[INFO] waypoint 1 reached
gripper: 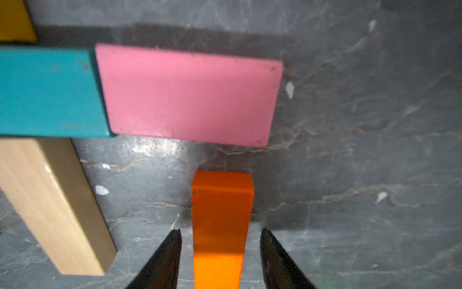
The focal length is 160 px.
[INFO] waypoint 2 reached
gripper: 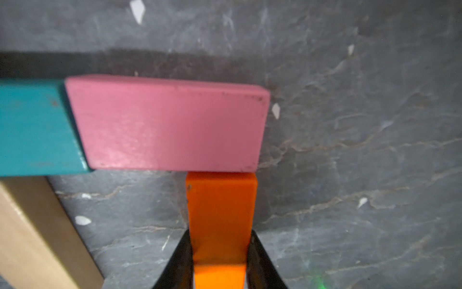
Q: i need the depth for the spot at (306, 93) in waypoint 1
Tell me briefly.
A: About 6.9 centimeters.
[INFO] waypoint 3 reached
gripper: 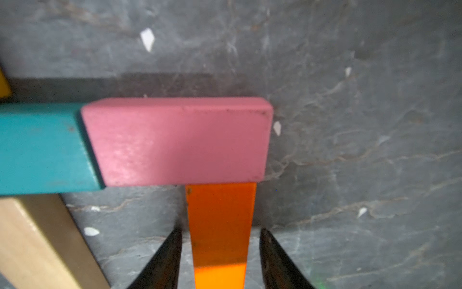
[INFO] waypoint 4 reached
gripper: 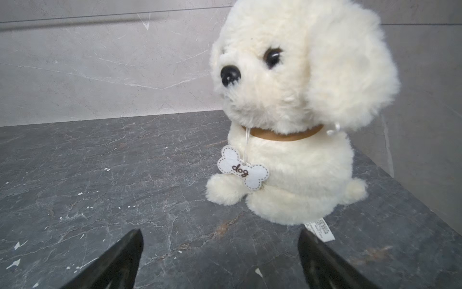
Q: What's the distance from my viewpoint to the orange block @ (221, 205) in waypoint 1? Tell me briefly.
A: The orange block @ (221, 205) in waypoint 1 sits about 7.7 centimeters away.
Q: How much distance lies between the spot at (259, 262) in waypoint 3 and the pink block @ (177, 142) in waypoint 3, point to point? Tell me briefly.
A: Looks like 10.3 centimeters.
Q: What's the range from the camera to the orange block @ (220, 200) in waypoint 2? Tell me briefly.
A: It's 6.9 centimeters away.
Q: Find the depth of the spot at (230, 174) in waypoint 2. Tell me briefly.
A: Roughly 6.8 centimeters.
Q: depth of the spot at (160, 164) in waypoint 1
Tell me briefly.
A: Looks like 8.6 centimeters.
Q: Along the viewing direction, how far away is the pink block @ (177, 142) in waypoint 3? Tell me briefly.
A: Depth: 5.6 centimeters.
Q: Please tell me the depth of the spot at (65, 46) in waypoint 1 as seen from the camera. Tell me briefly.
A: Maybe 6.4 centimeters.
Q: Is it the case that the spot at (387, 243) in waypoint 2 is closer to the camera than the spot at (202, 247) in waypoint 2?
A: Nope.
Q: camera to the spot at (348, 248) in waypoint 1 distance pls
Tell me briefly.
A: The depth is 10.7 centimeters.
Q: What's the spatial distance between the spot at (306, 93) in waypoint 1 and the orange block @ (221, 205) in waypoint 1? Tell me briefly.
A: Looks like 6.0 centimeters.
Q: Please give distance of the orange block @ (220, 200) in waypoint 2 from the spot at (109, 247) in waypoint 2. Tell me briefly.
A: About 8.1 centimeters, straight-line.
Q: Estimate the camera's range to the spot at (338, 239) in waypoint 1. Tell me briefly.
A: 10.4 centimeters from the camera.
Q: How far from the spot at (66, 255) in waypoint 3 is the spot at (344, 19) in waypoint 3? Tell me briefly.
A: Best guess: 15.5 centimeters.
